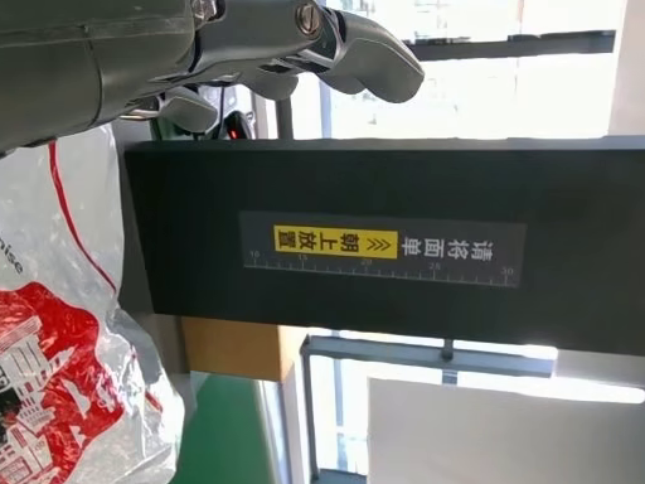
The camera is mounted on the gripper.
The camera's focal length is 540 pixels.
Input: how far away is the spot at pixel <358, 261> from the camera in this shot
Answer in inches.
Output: 16.2 inches.
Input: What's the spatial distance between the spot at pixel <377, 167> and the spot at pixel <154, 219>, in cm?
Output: 19.1 centimetres.
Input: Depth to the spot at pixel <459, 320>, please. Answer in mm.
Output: 412 millimetres.
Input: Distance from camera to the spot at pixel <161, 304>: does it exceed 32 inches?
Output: No.
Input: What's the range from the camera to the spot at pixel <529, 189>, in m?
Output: 0.366 metres.
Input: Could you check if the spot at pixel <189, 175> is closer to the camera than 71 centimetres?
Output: Yes.
